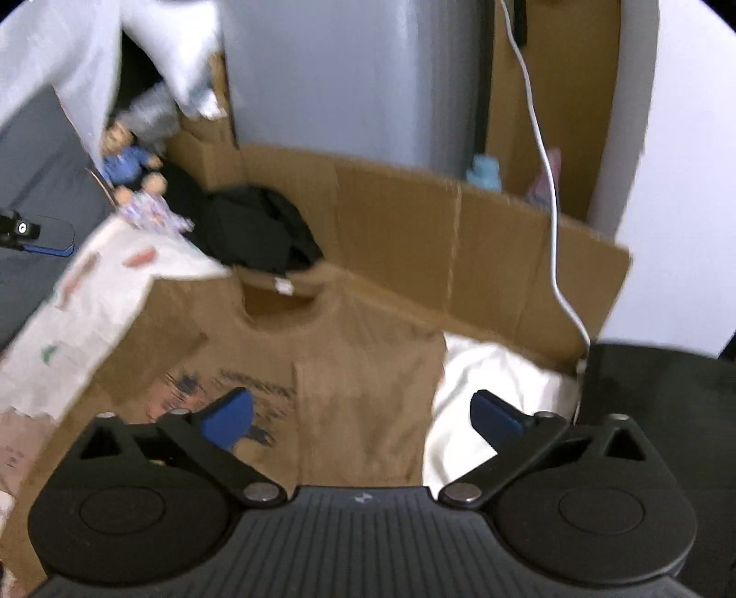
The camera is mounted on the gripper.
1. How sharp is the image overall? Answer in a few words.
Slightly soft and blurry
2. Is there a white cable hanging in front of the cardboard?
Yes, a white cable hangs down in front of the cardboard.
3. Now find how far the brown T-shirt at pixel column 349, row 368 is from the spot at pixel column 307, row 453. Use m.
0.133
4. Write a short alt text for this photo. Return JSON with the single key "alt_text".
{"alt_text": "A robot gripper above a partly folded brown T-shirt on light bedding, with cardboard, dolls and a dark cloth behind it."}
